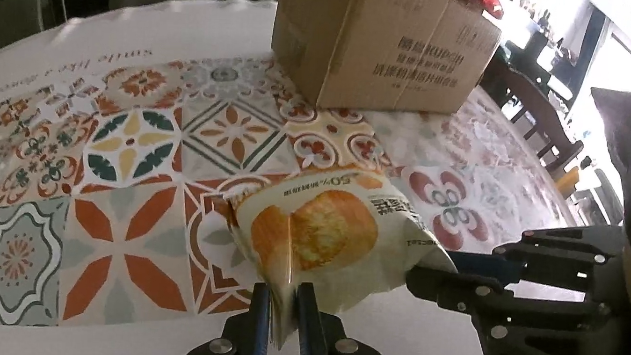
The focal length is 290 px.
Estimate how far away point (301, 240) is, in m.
0.122
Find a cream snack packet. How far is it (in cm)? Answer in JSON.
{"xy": [342, 231], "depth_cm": 12.3}
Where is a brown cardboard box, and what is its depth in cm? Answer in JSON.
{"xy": [362, 37], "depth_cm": 19.9}
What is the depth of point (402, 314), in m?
0.171
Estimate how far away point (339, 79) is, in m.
0.237
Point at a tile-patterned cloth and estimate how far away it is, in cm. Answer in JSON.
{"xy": [71, 203], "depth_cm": 17.0}
